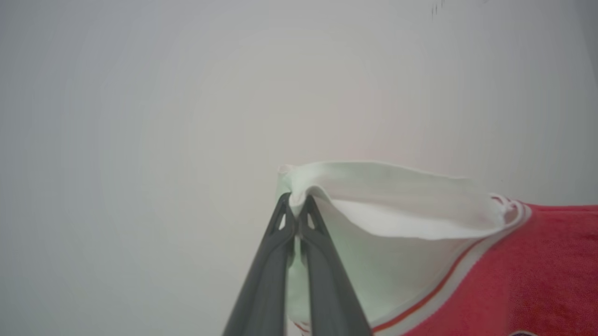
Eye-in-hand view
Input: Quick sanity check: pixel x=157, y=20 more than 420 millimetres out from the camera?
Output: Nope
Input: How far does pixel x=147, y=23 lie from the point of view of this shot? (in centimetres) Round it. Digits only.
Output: 29
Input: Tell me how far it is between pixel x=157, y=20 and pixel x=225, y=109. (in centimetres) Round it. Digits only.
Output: 15
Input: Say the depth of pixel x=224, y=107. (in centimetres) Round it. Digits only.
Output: 31
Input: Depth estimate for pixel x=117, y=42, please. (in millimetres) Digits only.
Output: 292
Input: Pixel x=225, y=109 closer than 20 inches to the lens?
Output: Yep
